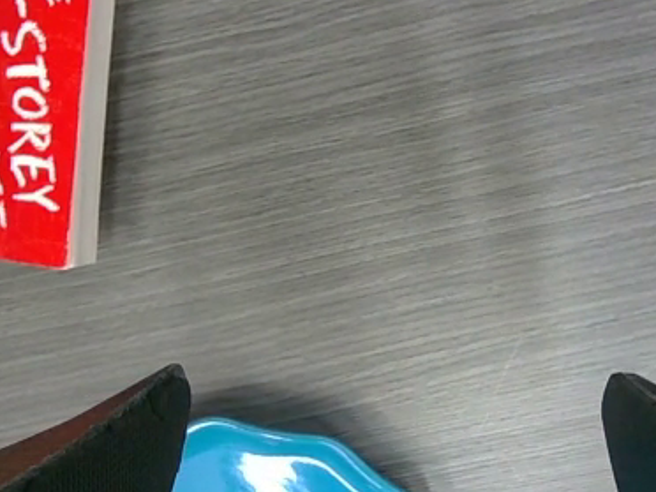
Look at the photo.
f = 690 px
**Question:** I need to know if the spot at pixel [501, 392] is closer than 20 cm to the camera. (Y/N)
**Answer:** N.

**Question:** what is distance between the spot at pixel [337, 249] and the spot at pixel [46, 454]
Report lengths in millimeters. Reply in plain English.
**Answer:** Going straight from the spot at pixel [337, 249] to the spot at pixel [46, 454] covers 208 mm.

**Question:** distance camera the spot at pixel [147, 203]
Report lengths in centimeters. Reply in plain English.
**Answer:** The spot at pixel [147, 203] has a depth from the camera of 31.3 cm.

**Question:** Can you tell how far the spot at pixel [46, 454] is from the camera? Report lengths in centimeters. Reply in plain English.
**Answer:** The spot at pixel [46, 454] is at a depth of 9.9 cm.

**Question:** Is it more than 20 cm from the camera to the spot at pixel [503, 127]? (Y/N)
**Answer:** Y.

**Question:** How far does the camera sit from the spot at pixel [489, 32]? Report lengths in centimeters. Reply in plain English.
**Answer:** The z-distance from the camera to the spot at pixel [489, 32] is 28.4 cm.

